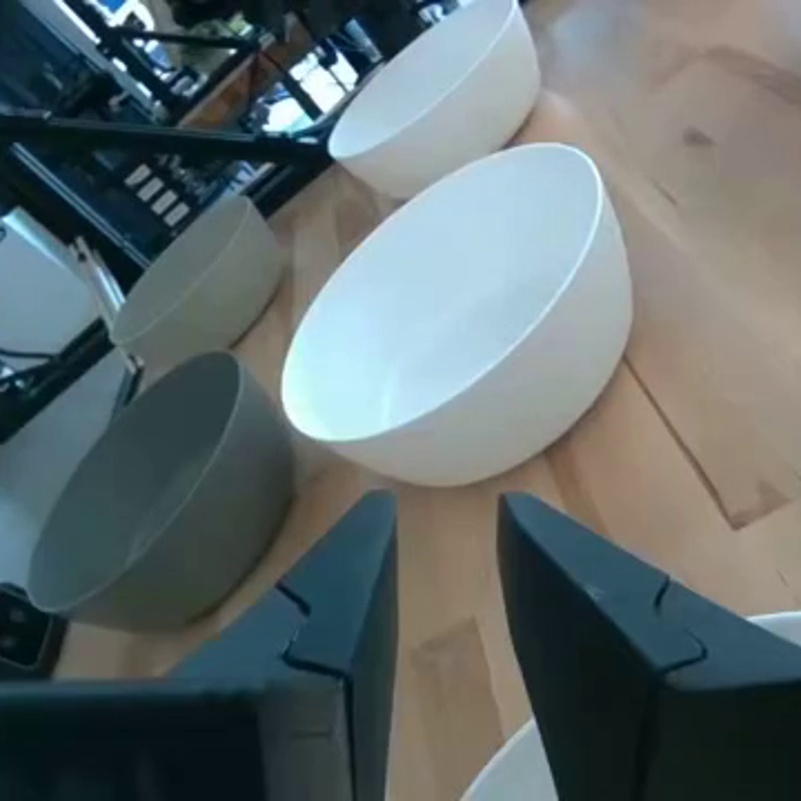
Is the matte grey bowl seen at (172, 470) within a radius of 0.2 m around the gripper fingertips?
no
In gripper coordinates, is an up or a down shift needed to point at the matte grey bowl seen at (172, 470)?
down
